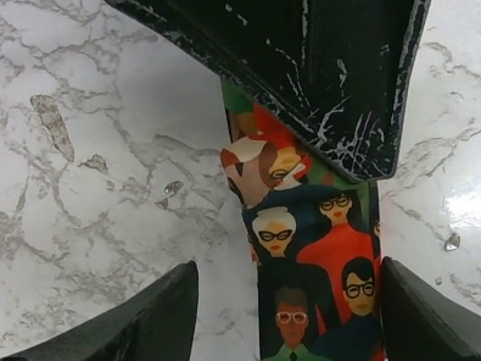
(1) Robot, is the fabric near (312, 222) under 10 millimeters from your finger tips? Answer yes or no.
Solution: No
